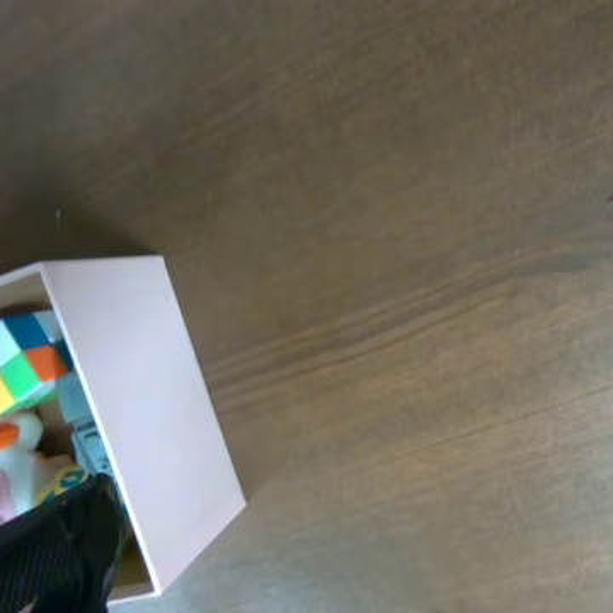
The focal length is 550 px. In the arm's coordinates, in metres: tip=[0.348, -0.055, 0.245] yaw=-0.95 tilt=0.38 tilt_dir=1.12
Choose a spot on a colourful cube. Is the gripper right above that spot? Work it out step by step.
Colourful cube: pixel (14, 360)
Where the gripper would land: (470, 321)
Gap right in the picture: about -0.287 m
Gap up in the picture: about -0.026 m
Picture right, in the arm's axes = (cos(yaw), sin(yaw)) = (cos(-0.95), sin(-0.95)) = (0.582, -0.813)
Picture up, in the arm's axes = (-sin(yaw), cos(yaw)) = (0.813, 0.582)
Move = gap right * picture right + gap up * picture up = -0.287 * (0.582, -0.813) + (-0.026) * (0.813, 0.582) = (-0.188, 0.218) m
New position = tip + move = (0.348, -0.055) + (-0.188, 0.218) = (0.160, 0.163) m
Distance to move = sqrt((-0.188)^2 + 0.218^2) = 0.288 m
Lined up (within 0.02 m)? 0.288 >= 0.02, so no
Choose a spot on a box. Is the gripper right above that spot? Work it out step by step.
Box: pixel (109, 297)
Where the gripper would land: (470, 321)
Gap right in the picture: about -0.214 m
Gap up in the picture: about 0.015 m
Picture right, in the arm's axes = (cos(yaw), sin(yaw)) = (cos(-0.95), sin(-0.95)) = (0.582, -0.813)
Picture up, in the arm's axes = (-sin(yaw), cos(yaw)) = (0.813, 0.582)
Move = gap right * picture right + gap up * picture up = -0.214 * (0.582, -0.813) + 0.015 * (0.813, 0.582) = (-0.112, 0.183) m
New position = tip + move = (0.348, -0.055) + (-0.112, 0.183) = (0.236, 0.128) m
Distance to move = sqrt((-0.112)^2 + 0.183^2) = 0.215 m
Lined up (within 0.02 m)? 0.215 >= 0.02, so no
